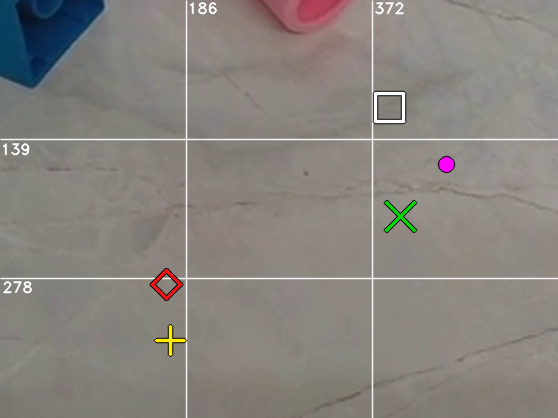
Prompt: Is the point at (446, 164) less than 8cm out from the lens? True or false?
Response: False

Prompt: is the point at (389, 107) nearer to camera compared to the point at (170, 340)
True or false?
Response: False

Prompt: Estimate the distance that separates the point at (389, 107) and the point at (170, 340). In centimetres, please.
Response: Around 7.7cm

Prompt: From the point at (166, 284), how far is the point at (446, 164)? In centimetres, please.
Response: Around 6.8cm

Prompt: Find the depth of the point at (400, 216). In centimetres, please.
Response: Around 17.7cm

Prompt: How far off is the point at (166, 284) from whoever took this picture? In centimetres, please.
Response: Around 16.4cm

